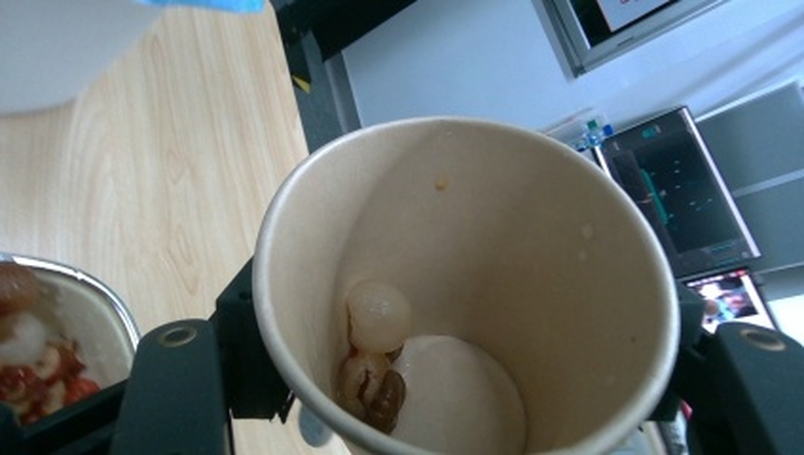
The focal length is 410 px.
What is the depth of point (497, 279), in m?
0.12
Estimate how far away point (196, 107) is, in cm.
40.7
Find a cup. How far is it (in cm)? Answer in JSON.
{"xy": [529, 207], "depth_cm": 10.0}
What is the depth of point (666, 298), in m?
0.07
